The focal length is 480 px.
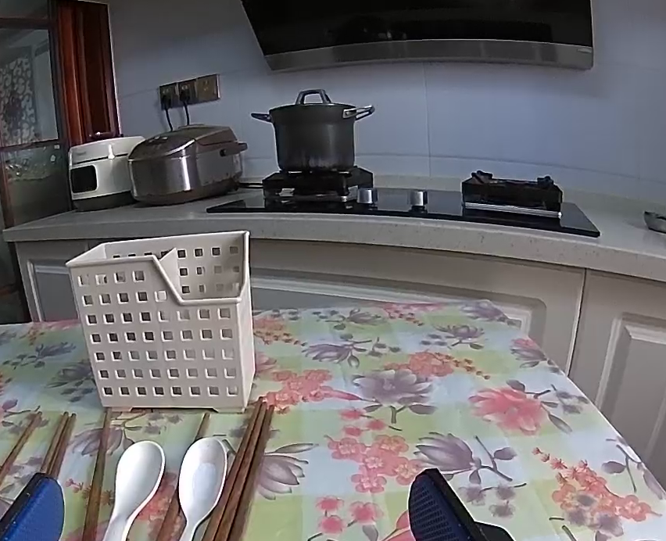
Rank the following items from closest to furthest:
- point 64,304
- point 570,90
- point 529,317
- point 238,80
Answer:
point 529,317, point 570,90, point 64,304, point 238,80

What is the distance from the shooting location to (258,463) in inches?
13.29

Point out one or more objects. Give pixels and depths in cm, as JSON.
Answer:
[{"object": "table", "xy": [470, 462], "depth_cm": 34.3}, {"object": "chopsticks", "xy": [227, 524], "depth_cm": 26.9}, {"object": "basket", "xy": [169, 324], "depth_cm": 38.3}]

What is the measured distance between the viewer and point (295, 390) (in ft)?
1.489

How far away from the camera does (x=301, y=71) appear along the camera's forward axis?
141.1cm

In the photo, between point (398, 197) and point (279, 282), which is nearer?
point (279, 282)

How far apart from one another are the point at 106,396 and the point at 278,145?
2.777 feet

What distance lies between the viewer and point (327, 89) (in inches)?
55.09

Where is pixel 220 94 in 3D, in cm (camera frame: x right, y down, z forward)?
(-35.4, -60.4, 153.2)

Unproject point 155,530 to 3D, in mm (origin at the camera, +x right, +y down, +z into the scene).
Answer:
(-111, 167, 263)

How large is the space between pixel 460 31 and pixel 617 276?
738mm

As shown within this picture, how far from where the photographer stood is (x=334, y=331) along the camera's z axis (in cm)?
60.1

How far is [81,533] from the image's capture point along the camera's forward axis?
252mm

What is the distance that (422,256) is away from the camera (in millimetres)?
824

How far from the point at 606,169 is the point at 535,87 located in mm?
283

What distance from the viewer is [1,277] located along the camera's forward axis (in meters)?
1.421

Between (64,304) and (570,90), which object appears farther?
(64,304)

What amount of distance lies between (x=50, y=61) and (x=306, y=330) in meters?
1.671
